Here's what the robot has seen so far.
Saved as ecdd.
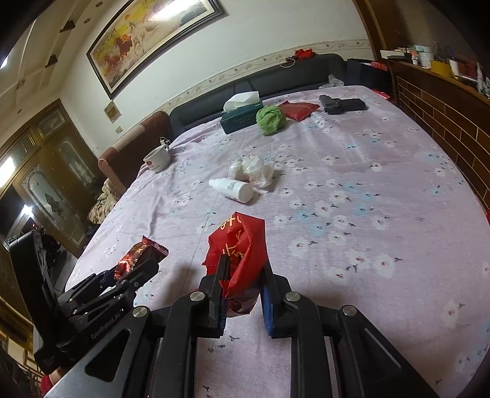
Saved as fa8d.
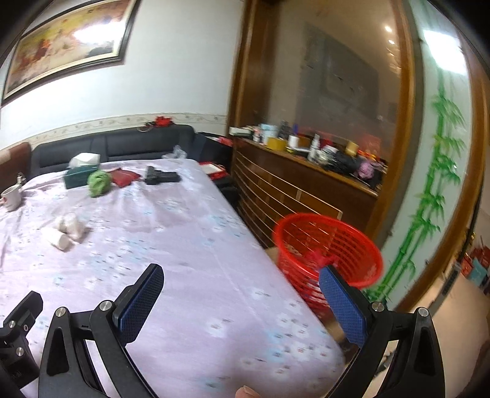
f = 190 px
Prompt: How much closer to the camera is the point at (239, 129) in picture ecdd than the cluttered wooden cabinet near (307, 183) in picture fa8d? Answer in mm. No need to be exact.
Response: 163

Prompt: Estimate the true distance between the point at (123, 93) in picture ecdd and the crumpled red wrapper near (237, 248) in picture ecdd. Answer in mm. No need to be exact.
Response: 2799

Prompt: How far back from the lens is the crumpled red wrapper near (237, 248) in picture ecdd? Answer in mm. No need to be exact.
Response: 110

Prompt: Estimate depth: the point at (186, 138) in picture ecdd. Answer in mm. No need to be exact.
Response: 684

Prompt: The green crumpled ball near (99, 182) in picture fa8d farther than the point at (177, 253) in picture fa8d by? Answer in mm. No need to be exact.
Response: 123

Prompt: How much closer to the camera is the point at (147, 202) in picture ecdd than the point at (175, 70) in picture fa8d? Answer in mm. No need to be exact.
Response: 923

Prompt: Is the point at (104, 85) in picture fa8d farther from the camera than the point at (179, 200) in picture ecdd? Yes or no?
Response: Yes

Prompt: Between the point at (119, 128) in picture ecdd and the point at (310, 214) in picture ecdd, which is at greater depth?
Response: point at (119, 128) in picture ecdd

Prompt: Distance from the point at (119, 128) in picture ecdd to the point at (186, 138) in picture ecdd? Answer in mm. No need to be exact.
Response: 2480

